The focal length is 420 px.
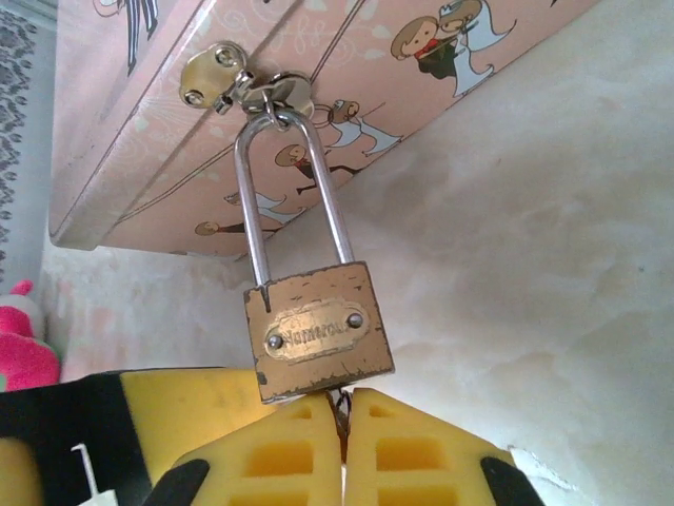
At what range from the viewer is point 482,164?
13.2cm

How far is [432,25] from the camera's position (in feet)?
0.353

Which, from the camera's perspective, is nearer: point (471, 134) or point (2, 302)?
point (471, 134)

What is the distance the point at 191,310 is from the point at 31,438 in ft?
0.413

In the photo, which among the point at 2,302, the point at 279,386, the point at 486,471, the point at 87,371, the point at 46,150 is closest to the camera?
the point at 486,471

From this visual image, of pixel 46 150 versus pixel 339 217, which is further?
pixel 46 150

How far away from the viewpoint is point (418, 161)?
0.150 metres

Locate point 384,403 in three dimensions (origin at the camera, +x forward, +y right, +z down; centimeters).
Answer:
(8.3, 1.0, 2.9)

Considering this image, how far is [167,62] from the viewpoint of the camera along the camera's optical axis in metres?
0.100

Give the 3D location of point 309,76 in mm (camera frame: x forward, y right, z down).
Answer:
(113, -8, -49)

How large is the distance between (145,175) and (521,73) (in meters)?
0.124

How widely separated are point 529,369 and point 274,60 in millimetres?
108

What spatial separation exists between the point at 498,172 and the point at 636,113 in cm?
3.7

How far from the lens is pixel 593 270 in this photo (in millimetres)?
107

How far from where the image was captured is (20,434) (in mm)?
131

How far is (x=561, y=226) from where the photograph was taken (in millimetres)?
113

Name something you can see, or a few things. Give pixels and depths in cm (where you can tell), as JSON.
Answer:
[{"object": "shackle", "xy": [254, 201]}, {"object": "padlock", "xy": [317, 332], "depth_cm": 8.9}, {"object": "pink tin", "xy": [138, 127], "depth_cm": 11.7}, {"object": "desk", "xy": [548, 242], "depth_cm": 11.5}, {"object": "key", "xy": [339, 405], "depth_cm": 8.3}]

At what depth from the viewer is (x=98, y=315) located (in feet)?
1.250
